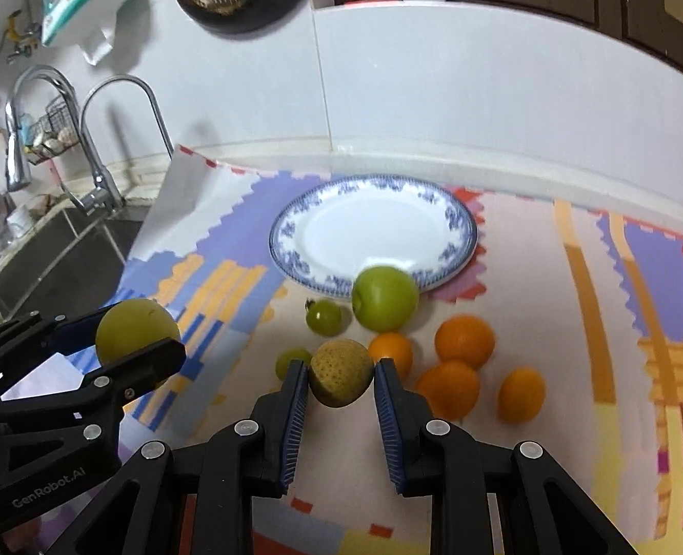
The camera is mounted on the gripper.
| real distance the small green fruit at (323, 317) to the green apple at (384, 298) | 53 mm |
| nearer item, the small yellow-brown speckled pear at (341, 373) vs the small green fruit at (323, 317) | The small yellow-brown speckled pear |
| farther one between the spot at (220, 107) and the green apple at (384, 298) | The spot at (220, 107) |
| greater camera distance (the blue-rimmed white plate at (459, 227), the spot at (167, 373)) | The blue-rimmed white plate at (459, 227) |
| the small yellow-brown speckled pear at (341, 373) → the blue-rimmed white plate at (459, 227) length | 251 mm |
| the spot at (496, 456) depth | 65 mm |
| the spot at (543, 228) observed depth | 314 mm |
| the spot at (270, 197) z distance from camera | 425 mm |
